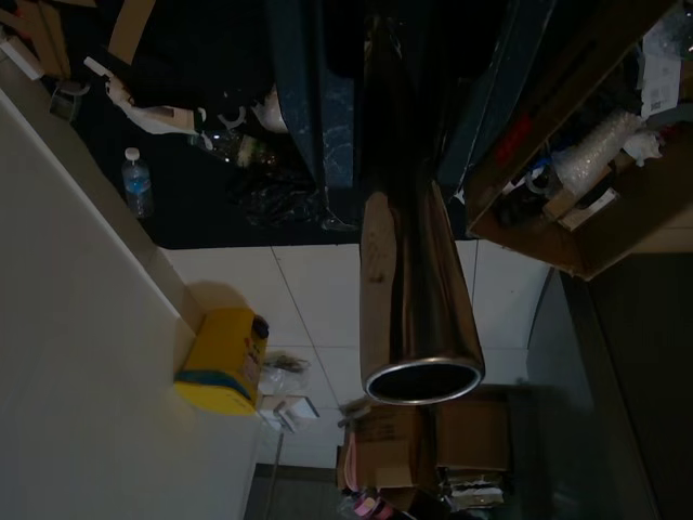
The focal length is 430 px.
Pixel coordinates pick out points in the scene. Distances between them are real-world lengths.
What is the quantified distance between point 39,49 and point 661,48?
105.2 cm

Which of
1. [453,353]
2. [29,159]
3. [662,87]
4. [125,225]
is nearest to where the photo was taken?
[453,353]

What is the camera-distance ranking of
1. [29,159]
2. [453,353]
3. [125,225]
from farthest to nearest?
[125,225] → [29,159] → [453,353]

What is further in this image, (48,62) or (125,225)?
(125,225)

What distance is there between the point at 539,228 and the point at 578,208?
0.094 metres

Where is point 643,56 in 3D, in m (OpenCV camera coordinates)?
(0.456, -0.326, 0.647)

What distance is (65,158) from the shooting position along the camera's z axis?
2.976 ft

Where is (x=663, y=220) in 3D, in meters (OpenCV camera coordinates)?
(0.559, -0.088, 0.745)

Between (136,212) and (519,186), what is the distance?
2.884ft

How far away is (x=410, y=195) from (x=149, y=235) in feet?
4.012

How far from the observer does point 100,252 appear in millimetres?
1008

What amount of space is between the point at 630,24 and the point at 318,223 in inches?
27.35

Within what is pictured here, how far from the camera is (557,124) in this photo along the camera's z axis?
0.635m

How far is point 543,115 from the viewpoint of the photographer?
68.8 cm

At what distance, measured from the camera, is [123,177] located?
3.186 feet

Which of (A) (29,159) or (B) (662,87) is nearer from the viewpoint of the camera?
(B) (662,87)

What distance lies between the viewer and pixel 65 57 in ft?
2.626

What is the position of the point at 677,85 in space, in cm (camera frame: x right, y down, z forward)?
(53.0, -29.6, 67.7)

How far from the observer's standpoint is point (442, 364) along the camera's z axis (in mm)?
66

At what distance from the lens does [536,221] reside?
845mm

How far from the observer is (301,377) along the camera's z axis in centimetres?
162.2

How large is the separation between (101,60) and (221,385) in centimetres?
83.6
